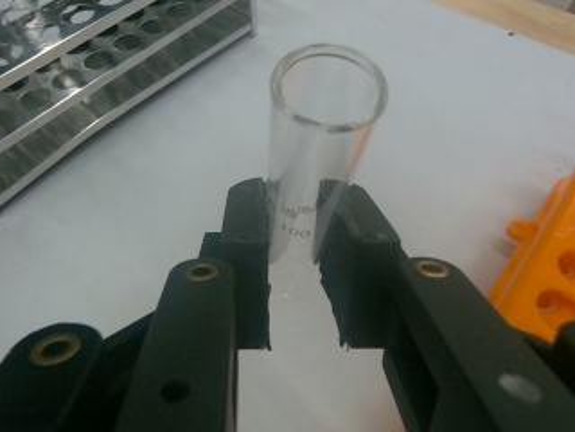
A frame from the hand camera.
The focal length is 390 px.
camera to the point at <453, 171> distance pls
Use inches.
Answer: 9.8 inches
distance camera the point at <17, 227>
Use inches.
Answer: 8.7 inches
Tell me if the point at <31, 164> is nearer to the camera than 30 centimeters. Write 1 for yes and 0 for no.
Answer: 1
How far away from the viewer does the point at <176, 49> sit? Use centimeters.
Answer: 27.6 centimeters
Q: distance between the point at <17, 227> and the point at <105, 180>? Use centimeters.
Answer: 5.7 centimeters
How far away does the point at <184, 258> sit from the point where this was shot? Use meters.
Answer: 0.214 meters
